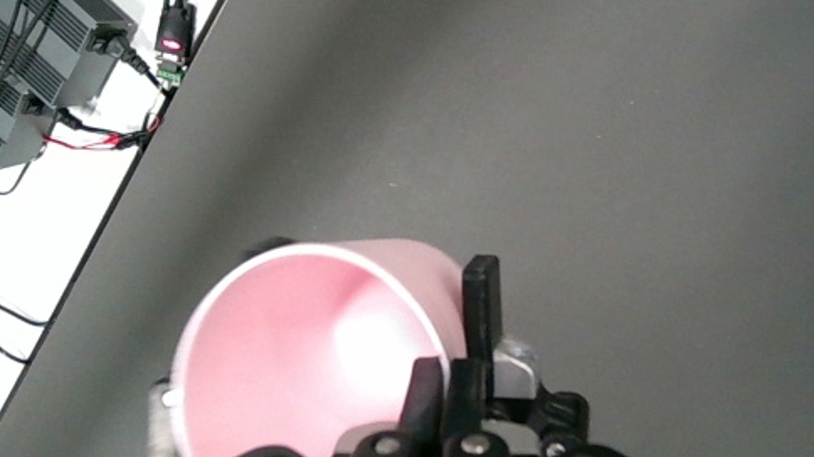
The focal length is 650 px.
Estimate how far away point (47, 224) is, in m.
0.78
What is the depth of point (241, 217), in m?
0.70
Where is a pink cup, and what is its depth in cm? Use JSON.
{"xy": [298, 350], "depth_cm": 21.1}
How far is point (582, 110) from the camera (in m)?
0.59
